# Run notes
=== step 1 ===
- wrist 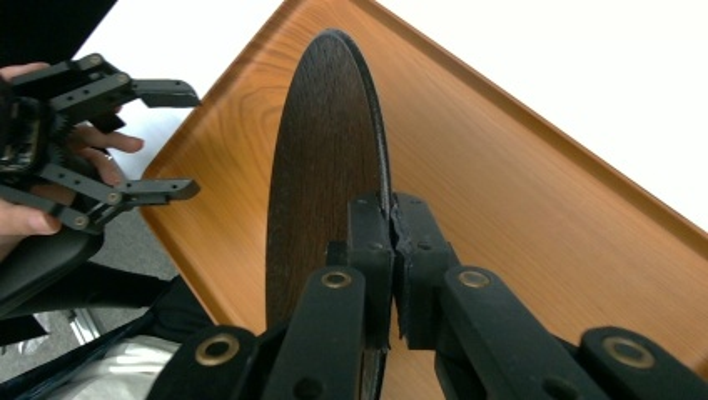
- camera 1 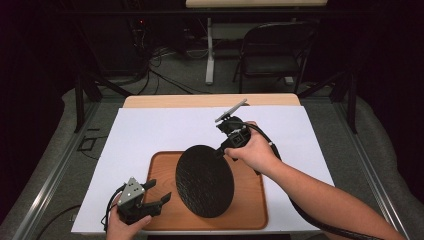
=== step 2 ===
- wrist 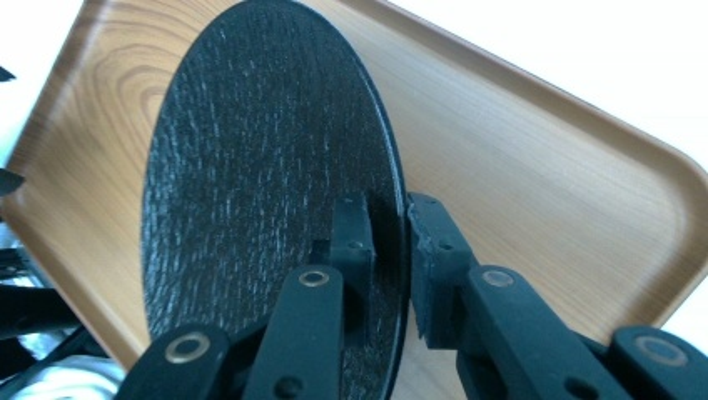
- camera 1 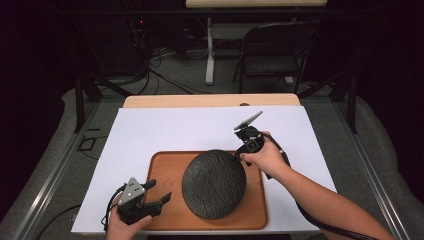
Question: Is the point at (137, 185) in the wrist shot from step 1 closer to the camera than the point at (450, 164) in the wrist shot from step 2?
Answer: Nope.

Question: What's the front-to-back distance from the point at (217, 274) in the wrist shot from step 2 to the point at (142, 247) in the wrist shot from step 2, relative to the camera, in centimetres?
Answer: 3.7 cm.

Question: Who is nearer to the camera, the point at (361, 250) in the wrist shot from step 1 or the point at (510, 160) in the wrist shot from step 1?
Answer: The point at (361, 250) in the wrist shot from step 1.

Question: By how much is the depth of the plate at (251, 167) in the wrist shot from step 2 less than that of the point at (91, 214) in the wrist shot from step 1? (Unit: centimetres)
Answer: 5.5 cm.

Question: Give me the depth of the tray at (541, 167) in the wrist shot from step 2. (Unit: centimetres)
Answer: 15.9 cm.

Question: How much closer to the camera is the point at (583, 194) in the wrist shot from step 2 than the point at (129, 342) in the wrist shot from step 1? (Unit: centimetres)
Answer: 24.3 cm.

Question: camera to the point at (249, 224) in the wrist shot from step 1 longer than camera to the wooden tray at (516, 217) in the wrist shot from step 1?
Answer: Yep.

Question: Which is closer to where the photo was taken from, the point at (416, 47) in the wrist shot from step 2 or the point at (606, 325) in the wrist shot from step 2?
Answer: The point at (606, 325) in the wrist shot from step 2.

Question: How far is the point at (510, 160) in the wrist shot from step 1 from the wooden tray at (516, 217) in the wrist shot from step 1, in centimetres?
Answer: 3.7 cm.

